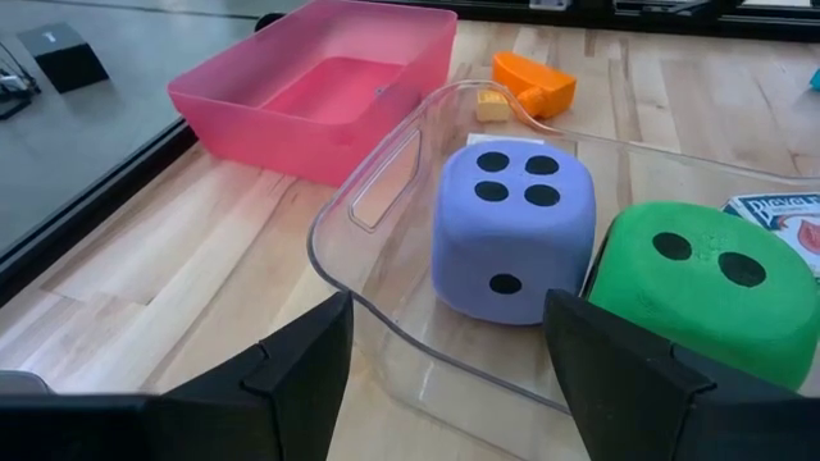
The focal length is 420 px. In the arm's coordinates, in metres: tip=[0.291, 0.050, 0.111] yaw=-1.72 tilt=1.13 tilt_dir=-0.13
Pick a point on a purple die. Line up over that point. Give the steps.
Purple die: pixel (514, 226)
Going straight down, the gripper lands at: (446, 460)
Error right in the picture ≈ 0.034 m
Error up in the picture ≈ 0.077 m
Picture right, in the arm's axes = (cos(yaw), sin(yaw)) = (cos(-1.72), sin(-1.72)) = (-0.149, -0.989)
Picture up, in the arm's axes = (-sin(yaw), cos(yaw)) = (0.989, -0.149)
Move = error right × picture right + error up × picture up = 0.034 × (-0.149, -0.989) + 0.077 × (0.989, -0.149) = (0.071, -0.045) m
Goal = tip + move = (0.291, 0.050) + (0.071, -0.045) = (0.362, 0.005) m
Length of the move = √(0.071² + (-0.045)²) = 0.084 m
Lined up before moving (within 0.02 m)? 0.084 ≥ 0.02, so no
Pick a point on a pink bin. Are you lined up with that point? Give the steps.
Pink bin: pixel (291, 103)
Going straight down, the gripper lands at: (446, 460)
Error right in the picture ≈ -0.155 m
Error up in the picture ≈ 0.366 m
Picture right, in the arm's axes = (cos(yaw), sin(yaw)) = (cos(-1.72), sin(-1.72)) = (-0.149, -0.989)
Picture up, in the arm's axes = (-sin(yaw), cos(yaw)) = (0.989, -0.149)
Move = error right × picture right + error up × picture up = -0.155 × (-0.149, -0.989) + 0.366 × (0.989, -0.149) = (0.385, 0.099) m
Goal = tip + move = (0.291, 0.050) + (0.385, 0.099) = (0.676, 0.149) m
Length of the move = √(0.385² + 0.099²) = 0.398 m
Lined up (within 0.02 m)? 0.398 ≥ 0.02, so no
